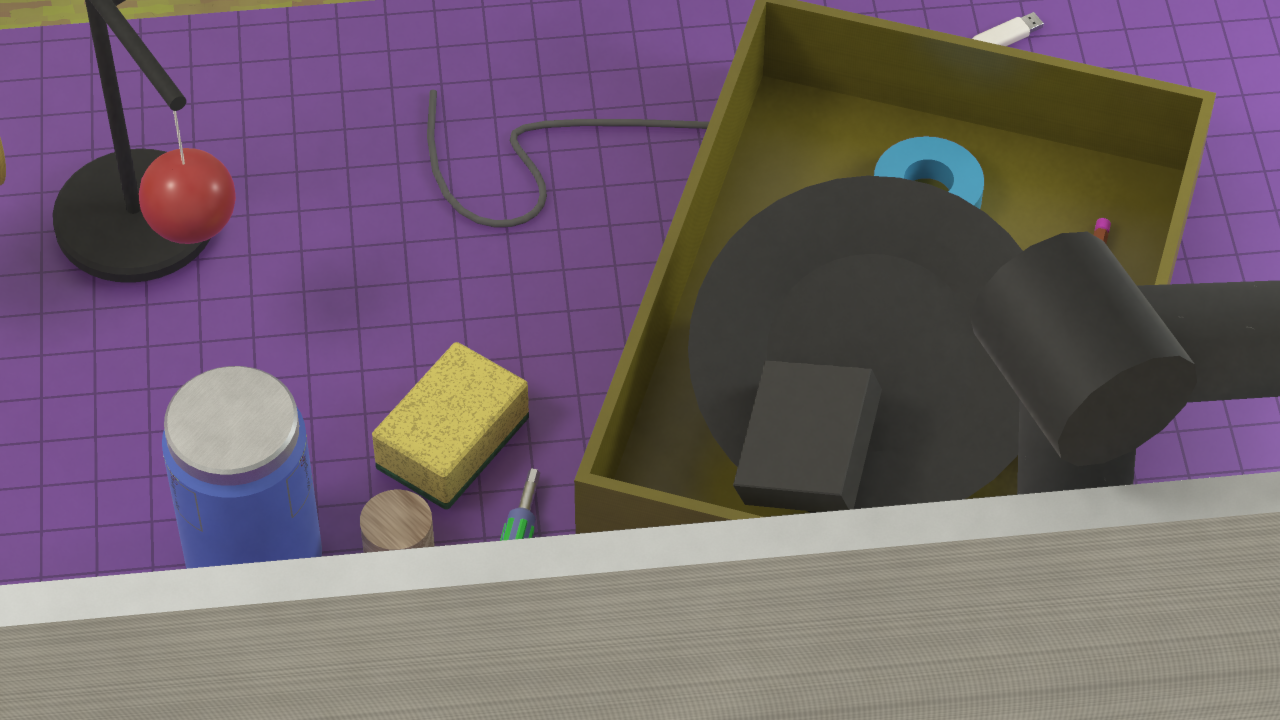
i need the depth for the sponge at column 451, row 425 Around 6.4 ft
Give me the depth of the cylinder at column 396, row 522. Around 6.3 ft
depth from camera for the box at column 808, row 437 Around 6.2 ft
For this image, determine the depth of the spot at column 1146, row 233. Around 6.8 ft
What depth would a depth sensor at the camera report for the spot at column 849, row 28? Around 6.9 ft
